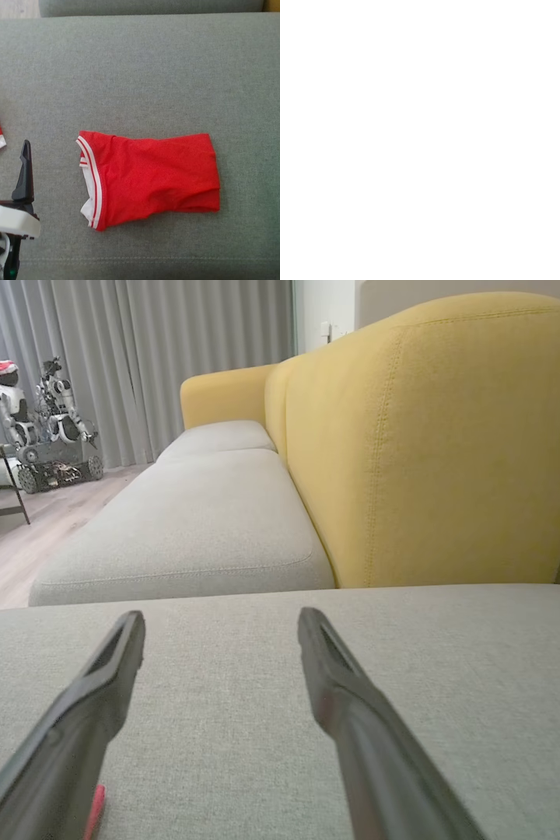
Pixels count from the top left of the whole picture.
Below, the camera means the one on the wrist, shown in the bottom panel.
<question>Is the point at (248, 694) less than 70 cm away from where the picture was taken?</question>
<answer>yes</answer>
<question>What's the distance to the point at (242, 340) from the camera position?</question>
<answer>about 340.7 cm</answer>
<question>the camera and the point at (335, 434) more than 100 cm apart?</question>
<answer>no</answer>
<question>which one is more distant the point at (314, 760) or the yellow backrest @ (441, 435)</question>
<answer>the yellow backrest @ (441, 435)</answer>
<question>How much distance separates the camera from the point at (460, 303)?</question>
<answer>about 50.9 cm</answer>
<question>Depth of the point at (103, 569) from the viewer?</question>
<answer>about 64.0 cm</answer>
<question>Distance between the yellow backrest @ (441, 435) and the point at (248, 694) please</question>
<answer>about 40.8 cm</answer>
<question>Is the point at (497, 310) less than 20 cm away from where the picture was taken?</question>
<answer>no</answer>
